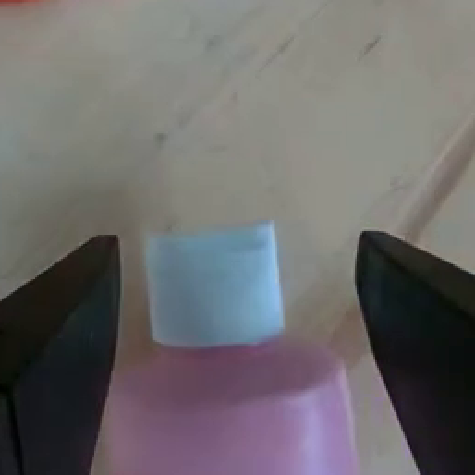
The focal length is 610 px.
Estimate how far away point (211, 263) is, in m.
0.114
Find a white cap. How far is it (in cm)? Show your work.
Position in the image: (217, 300)
Opposite edges: (207, 231), (220, 344)
Apparent size = √((220 - 207)² + (344 - 231)²) = 114 px
Physical size ≈ 2.1 cm
Depth = focal length × physical size / apparent size = 610 × 2.1 / 114 = 11.2 cm
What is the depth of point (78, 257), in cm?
9.5
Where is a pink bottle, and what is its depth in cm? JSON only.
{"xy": [228, 411], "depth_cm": 10.6}
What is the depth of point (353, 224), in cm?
16.0
